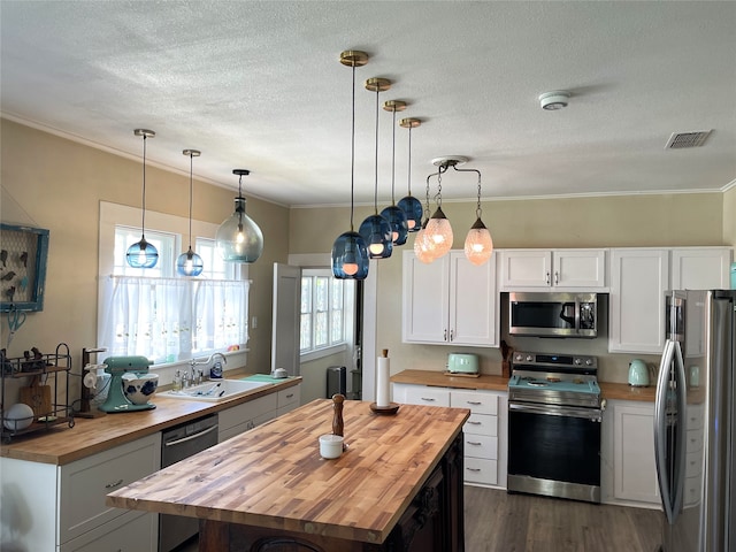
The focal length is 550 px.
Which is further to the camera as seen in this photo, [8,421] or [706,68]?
[8,421]

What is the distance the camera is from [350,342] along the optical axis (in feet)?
27.2

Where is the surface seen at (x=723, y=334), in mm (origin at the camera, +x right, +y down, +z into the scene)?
(1598, 261, 2473)

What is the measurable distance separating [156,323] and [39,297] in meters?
0.96

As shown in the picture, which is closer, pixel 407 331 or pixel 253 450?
pixel 253 450

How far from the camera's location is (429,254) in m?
2.94

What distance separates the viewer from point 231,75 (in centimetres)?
227

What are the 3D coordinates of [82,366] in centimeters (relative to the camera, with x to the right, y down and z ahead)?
(-173, 55, 333)

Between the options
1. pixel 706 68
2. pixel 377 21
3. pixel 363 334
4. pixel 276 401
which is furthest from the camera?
pixel 363 334

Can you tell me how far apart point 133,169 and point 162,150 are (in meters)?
0.34

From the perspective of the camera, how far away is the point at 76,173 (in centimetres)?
331

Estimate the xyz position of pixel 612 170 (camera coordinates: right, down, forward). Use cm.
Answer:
(177, -76, 399)

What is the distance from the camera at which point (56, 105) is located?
2.71 meters

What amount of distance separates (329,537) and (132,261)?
225cm

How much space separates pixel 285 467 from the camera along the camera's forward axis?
2.16 meters

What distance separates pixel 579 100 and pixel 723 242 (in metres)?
2.89

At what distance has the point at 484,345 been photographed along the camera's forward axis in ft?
15.9

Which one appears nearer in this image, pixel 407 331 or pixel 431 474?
pixel 431 474

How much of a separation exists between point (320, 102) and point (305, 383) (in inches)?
188

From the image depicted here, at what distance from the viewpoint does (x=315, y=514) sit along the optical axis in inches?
66.7

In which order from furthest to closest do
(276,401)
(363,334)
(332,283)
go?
(332,283), (363,334), (276,401)

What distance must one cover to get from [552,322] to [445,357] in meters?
1.11

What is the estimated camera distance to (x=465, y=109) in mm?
2670
